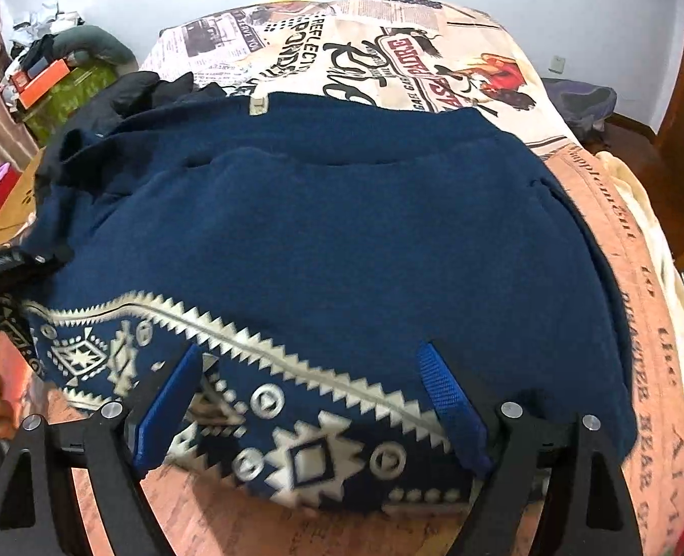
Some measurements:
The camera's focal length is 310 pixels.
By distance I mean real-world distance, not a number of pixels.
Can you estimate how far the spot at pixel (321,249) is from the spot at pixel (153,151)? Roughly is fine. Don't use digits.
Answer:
seventeen centimetres
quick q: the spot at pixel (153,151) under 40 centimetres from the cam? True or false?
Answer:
true
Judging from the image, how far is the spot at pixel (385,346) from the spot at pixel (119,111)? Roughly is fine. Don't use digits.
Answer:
thirty-eight centimetres
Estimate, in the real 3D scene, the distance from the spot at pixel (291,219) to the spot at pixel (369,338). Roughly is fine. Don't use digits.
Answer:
seven centimetres
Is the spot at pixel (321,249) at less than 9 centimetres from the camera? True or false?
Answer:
false
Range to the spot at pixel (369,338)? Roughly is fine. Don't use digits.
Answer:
twelve centimetres
